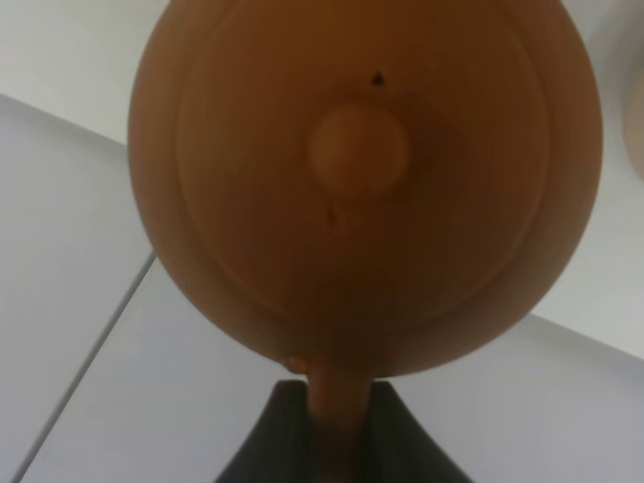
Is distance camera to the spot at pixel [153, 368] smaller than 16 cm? no
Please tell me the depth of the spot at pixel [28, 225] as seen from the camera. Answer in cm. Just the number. 31.8
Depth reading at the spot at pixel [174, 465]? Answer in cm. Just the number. 30.1
